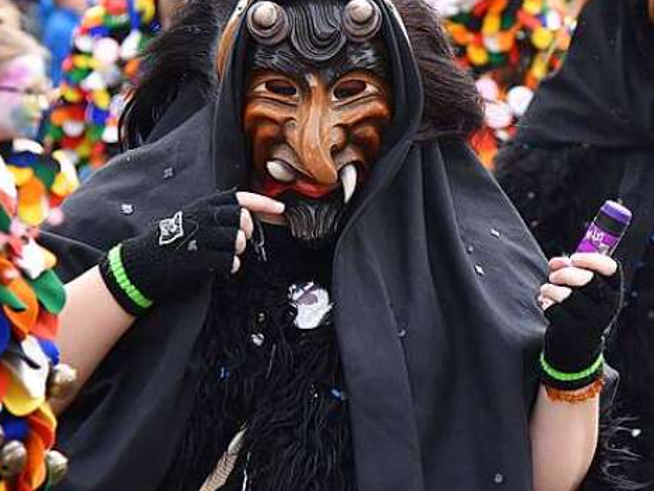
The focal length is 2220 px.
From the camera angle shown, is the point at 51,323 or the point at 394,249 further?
the point at 394,249

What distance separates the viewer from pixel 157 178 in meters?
3.47

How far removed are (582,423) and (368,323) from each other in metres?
0.37

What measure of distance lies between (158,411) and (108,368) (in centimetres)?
14

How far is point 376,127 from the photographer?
334 centimetres

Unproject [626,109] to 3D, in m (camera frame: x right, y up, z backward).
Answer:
(0.65, 0.29, -4.78)

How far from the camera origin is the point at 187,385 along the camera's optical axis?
10.8 feet

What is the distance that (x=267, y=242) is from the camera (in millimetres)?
3396

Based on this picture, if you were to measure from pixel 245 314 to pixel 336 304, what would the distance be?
16 centimetres

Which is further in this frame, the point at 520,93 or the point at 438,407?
the point at 520,93

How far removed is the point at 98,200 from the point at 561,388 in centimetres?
77

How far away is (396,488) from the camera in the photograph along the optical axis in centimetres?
318

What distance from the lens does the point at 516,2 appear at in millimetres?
7331

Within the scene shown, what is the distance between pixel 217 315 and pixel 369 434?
0.32 metres

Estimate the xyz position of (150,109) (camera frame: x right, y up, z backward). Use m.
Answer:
(-0.30, 0.23, -3.75)

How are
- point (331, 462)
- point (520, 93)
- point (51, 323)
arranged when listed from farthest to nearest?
1. point (520, 93)
2. point (331, 462)
3. point (51, 323)

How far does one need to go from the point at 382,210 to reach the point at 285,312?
22cm

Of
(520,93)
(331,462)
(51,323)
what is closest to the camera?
(51,323)

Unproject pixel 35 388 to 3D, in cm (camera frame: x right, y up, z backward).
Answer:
(-35, -17, -266)

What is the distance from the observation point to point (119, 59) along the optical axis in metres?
6.90

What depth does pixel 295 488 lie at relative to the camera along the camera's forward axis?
323cm

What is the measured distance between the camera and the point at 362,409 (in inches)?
125

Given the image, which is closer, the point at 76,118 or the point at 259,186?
the point at 259,186
